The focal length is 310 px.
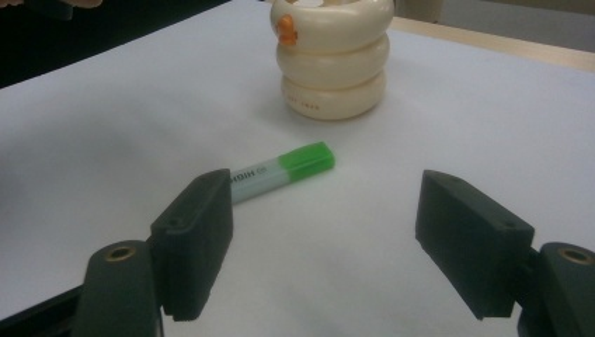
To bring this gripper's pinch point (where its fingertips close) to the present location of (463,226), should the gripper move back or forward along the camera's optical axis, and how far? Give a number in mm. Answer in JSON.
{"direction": "back", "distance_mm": 34}

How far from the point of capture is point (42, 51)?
47.3cm

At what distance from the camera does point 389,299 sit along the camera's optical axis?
170 mm

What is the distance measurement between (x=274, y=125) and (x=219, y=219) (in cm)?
21.3

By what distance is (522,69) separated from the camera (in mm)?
323

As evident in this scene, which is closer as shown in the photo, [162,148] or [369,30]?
[369,30]

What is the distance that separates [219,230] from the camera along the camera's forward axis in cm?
8.6

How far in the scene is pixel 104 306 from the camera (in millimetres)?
50

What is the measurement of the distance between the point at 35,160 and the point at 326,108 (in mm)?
280

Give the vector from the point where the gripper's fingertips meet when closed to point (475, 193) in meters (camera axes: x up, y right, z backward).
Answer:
(0.000, 0.040, 0.029)

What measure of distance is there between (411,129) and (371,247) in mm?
126

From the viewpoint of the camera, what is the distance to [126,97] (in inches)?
14.02

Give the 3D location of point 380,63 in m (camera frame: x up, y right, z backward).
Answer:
(0.089, 0.071, -0.259)

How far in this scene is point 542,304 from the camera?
0.060m

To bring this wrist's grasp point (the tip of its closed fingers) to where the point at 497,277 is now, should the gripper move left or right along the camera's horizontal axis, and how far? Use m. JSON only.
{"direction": "right", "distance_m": 0.038}

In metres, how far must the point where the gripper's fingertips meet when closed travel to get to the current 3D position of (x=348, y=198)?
0.115

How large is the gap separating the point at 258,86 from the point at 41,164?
0.737ft

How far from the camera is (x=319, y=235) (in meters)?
0.203

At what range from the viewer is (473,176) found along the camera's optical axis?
22.6cm

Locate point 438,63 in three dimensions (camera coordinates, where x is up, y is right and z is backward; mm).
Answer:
(119, 162, -347)

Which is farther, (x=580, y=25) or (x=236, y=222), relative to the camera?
(x=580, y=25)

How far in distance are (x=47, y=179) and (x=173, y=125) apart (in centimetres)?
11.7

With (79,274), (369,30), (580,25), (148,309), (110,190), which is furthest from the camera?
(580,25)

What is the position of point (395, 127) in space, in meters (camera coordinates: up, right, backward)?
(0.037, 0.088, -0.274)

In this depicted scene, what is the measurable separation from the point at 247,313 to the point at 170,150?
0.171 meters

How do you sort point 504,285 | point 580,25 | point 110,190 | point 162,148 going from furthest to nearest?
point 580,25
point 162,148
point 110,190
point 504,285

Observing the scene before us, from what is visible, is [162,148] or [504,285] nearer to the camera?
[504,285]
